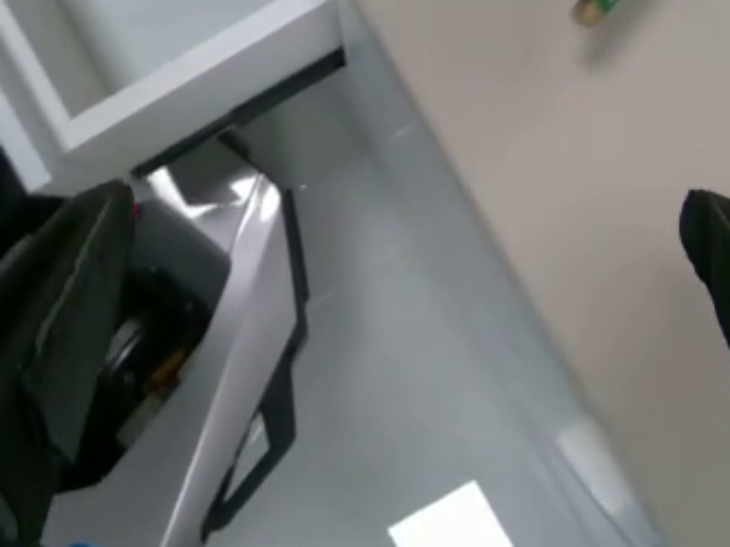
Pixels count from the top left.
- depth of pixel column 331, row 230: 100.2 centimeters
- depth at pixel column 433, row 285: 100.7 centimeters
- pixel column 424, row 331 z distance from camera: 101.3 centimeters
- more distant of pixel column 256, row 424 / pixel column 444, row 98: pixel column 256, row 424
- est. distance pixel column 331, row 230 to pixel column 444, row 98: 80.4 centimeters
- depth at pixel column 256, row 47: 49.8 centimeters
- pixel column 424, row 331 to pixel column 433, row 285 dist: 6.6 centimeters
- pixel column 7, row 232 z-depth: 82.5 centimeters
